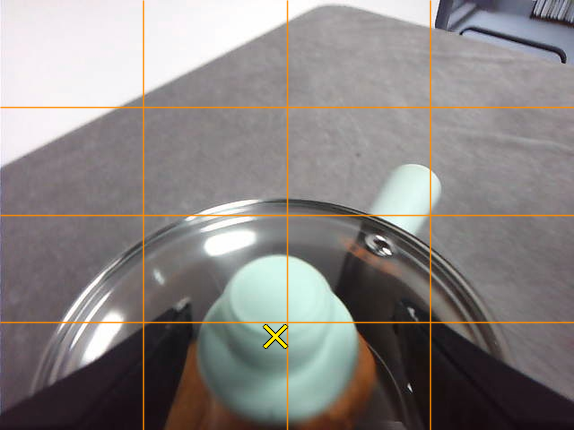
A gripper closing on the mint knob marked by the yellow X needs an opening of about 4.5 cm.
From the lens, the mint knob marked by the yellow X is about 10.4 cm away.
